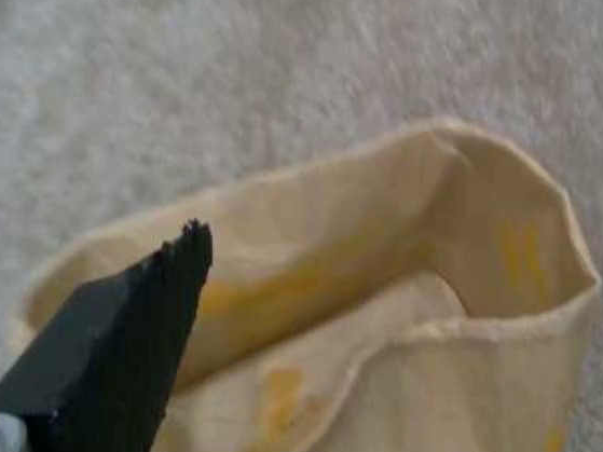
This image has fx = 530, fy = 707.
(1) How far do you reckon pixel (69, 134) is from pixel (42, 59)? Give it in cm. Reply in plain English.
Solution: Looks like 4.4 cm.
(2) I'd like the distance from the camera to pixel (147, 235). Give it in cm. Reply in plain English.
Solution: I'd say 17.7 cm.
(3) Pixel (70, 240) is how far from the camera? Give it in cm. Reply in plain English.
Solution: It's 26.2 cm away.
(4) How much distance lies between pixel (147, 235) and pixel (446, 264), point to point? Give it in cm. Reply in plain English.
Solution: Straight line: 10.6 cm.
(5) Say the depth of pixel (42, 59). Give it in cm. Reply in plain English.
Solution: Roughly 30.7 cm.
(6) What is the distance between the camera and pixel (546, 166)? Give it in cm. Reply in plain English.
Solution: Estimated at 24.6 cm.
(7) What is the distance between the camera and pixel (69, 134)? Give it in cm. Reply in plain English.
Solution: Roughly 28.6 cm.
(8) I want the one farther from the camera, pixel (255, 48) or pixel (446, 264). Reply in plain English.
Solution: Pixel (255, 48) is farther.
